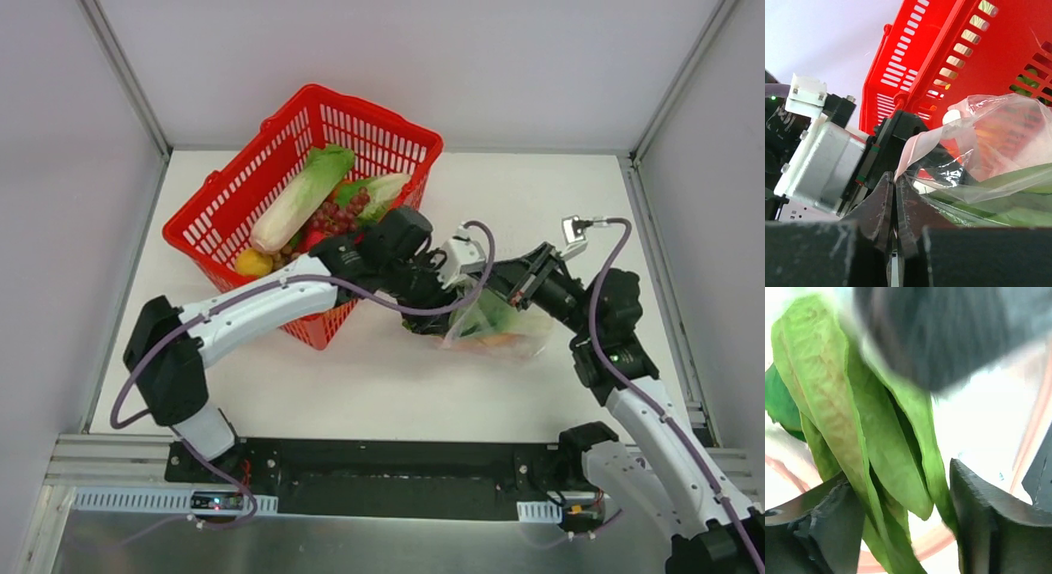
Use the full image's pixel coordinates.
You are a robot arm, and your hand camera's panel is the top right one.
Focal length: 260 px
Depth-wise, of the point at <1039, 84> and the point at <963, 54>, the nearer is the point at <963, 54>.
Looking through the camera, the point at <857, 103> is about 32.6 inches away.
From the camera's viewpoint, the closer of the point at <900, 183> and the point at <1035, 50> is the point at <900, 183>.
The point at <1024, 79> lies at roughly 13.7 inches from the camera.
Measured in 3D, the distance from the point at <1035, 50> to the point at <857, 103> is 23.9 inches.
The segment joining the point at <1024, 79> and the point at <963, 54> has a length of 4.3 inches.
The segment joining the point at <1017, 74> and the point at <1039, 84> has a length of 1.7 inches.
